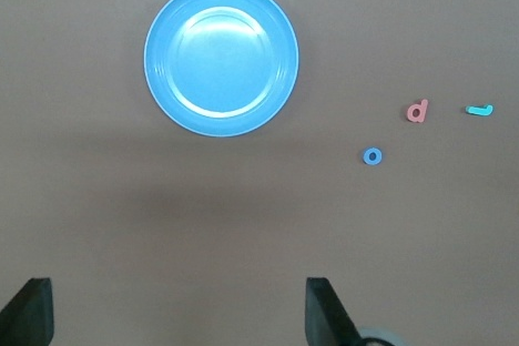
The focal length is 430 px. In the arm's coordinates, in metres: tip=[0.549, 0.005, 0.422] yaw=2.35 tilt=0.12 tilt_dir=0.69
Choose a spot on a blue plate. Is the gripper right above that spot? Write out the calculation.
Blue plate: pixel (220, 44)
Where the gripper would land: (203, 105)
Offset right in the picture: about 0.024 m
Offset up in the picture: about 0.080 m
Picture right, in the arm's axes = (cos(yaw), sin(yaw)) = (cos(2.35), sin(2.35)) = (-0.703, 0.711)
Picture up, in the arm's axes = (-sin(yaw), cos(yaw)) = (-0.711, -0.703)
Move = offset right * picture right + offset up * picture up = 0.024 * (-0.703, 0.711) + 0.080 * (-0.711, -0.703) = (-0.074, -0.039) m
Goal = tip + move = (0.549, 0.005) + (-0.074, -0.039) = (0.475, -0.034) m
Distance to move = sqrt((-0.074)^2 + (-0.039)^2) = 0.084 m
Lined up (within 0.02 m)? 0.084 >= 0.02, so no
